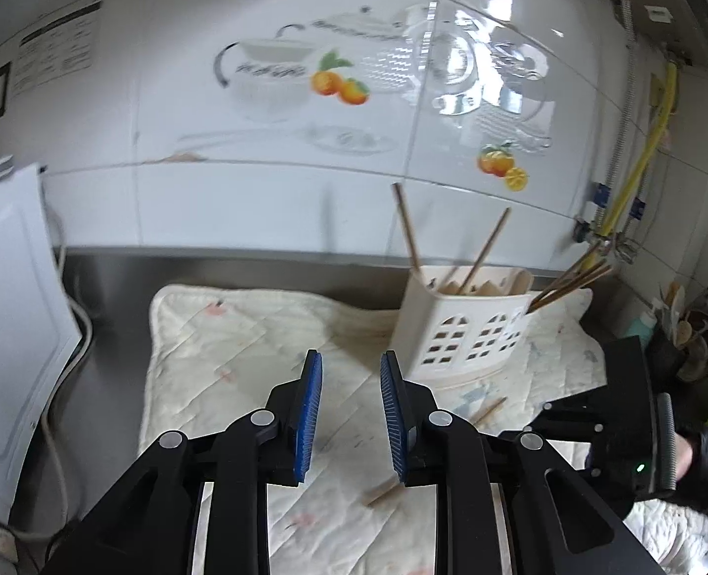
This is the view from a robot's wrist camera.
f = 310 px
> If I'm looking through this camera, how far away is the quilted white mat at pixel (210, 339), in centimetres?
35.1
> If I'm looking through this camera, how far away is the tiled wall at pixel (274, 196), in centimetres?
33.3
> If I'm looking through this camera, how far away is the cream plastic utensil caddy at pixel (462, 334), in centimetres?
31.4
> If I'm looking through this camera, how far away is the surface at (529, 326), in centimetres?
49.1
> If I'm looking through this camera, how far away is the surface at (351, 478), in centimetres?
24.5
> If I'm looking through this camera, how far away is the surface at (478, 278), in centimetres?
36.4
